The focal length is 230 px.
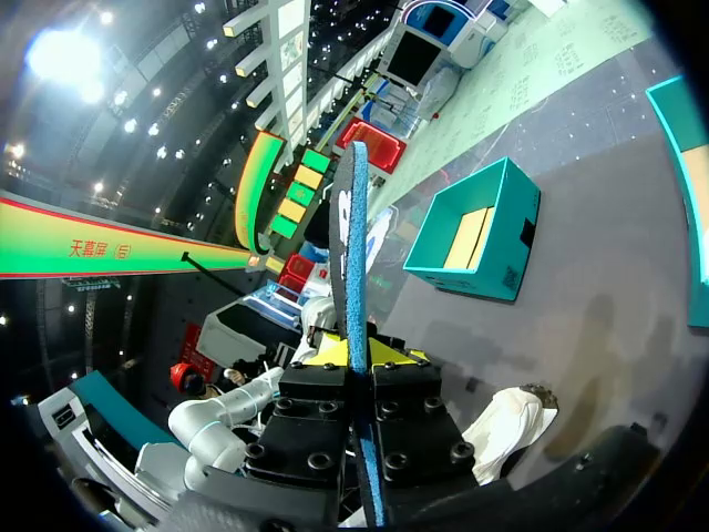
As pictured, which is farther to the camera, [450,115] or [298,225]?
[298,225]

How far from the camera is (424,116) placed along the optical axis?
5859 millimetres

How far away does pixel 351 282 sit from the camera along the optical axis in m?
0.093

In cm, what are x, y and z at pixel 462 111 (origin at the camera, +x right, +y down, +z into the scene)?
(209.4, -293.2, 380.7)

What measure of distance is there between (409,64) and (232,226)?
7.981 meters

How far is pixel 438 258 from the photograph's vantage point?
779mm

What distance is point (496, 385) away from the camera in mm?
347

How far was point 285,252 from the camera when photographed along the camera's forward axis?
8262 mm

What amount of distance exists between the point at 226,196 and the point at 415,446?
8.550 meters

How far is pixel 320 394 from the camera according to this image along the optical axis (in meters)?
0.074

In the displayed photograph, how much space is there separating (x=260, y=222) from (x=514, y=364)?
28.024ft

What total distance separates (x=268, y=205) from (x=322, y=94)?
4616 millimetres

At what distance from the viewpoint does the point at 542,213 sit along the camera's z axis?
0.431 metres

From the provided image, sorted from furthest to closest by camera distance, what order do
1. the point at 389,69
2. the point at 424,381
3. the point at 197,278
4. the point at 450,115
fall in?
1. the point at 197,278
2. the point at 389,69
3. the point at 450,115
4. the point at 424,381

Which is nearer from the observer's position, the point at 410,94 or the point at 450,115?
the point at 450,115

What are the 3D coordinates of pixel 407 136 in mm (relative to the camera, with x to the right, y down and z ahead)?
(1594, -3987, 7103)

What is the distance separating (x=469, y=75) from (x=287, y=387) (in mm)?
7104

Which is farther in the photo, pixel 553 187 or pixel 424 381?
pixel 553 187

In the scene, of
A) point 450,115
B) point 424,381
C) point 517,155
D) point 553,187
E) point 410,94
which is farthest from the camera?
point 410,94

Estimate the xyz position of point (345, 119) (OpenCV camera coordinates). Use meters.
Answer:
(-0.551, -5.121, 7.790)

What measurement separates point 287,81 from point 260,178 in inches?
134.17

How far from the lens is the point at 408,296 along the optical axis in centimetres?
94.7

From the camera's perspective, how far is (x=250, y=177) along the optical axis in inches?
268.21
